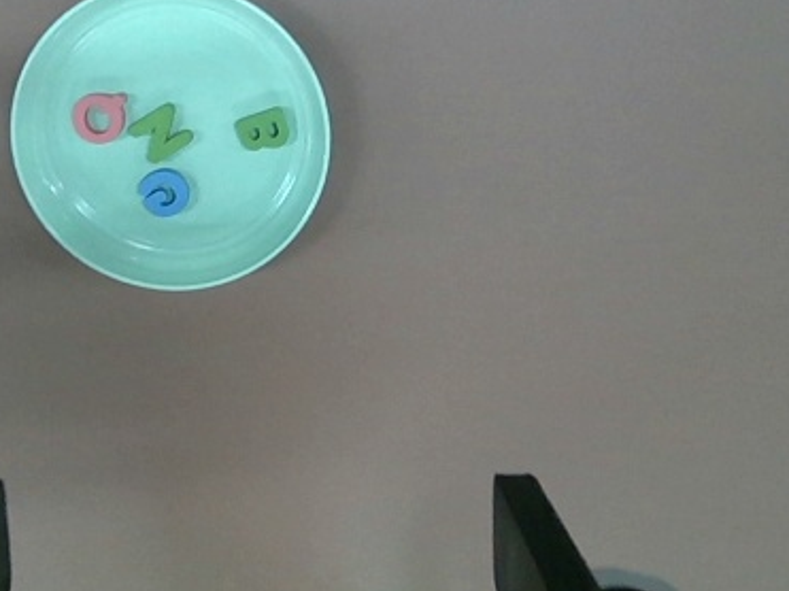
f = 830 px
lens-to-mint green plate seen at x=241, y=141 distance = 20.9 in
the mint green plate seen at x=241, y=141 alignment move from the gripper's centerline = left 1.0 in, then up 2.0 in
